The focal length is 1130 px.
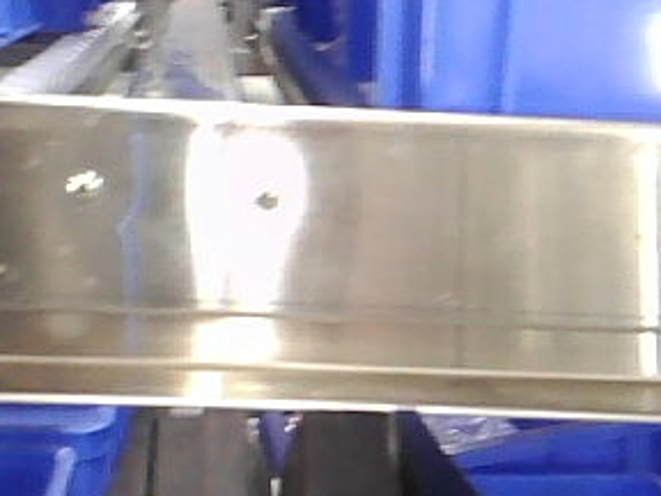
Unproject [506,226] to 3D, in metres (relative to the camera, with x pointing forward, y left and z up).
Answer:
(0.351, -0.053, 0.007)

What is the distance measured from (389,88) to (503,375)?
0.366 feet

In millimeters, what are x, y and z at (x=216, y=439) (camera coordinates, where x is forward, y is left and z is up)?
(107, 11, -18)

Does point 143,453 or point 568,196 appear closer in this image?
point 143,453

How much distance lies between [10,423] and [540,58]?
678 mm

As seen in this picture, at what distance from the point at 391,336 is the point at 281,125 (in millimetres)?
75

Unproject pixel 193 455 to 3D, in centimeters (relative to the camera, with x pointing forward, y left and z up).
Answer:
(10.5, 1.3, -1.9)

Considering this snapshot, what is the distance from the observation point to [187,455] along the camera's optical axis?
10.5cm

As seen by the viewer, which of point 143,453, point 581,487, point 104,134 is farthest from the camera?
point 581,487

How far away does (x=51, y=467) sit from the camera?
907mm

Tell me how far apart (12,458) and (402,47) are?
65.1 cm

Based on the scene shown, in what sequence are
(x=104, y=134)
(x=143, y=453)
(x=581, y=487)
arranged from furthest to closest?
(x=581, y=487), (x=104, y=134), (x=143, y=453)

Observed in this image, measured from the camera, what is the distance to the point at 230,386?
36.1 centimetres

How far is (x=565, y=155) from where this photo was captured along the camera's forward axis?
0.34 metres

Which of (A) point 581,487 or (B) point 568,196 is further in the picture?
(A) point 581,487

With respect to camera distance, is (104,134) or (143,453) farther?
(104,134)

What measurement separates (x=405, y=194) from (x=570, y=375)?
3.12 inches

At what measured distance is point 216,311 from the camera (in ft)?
1.16

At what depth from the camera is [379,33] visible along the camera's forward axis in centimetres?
42.3

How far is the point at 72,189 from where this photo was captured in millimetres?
345

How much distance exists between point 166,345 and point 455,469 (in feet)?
0.85

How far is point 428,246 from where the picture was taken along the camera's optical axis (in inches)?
13.85

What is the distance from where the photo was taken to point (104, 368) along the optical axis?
356 millimetres
